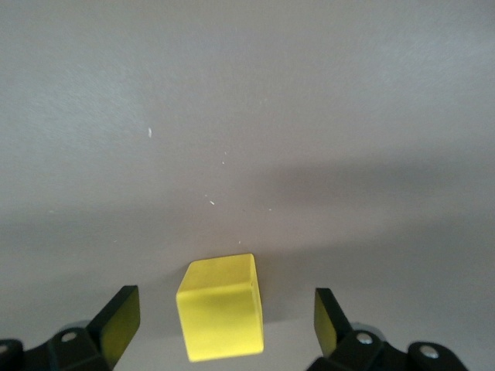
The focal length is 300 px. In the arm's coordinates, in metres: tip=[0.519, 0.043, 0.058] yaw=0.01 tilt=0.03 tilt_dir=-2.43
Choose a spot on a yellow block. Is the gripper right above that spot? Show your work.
Yellow block: at (219, 303)
Spot straight below the gripper: (233, 270)
Offset right in the image ~ -0.008 m
Offset up in the image ~ -0.013 m
Image right, in the arm's axes = (cos(yaw), sin(yaw)) = (cos(0.01), sin(0.01)) = (1.000, 0.010)
Image up, in the arm's axes = (-sin(yaw), cos(yaw)) = (-0.010, 1.000)
Move = offset right * image right + offset up * image up = -0.008 * (1.000, 0.010) + (-0.013) * (-0.010, 1.000) = (-0.008, -0.013) m
Target = tip + move = (0.519, 0.043) + (-0.008, -0.013) = (0.511, 0.030) m
Distance to move = sqrt((-0.008)**2 + (-0.013)**2) = 0.015 m
Lined up (within 0.02 m)? 0.015 < 0.02, so yes
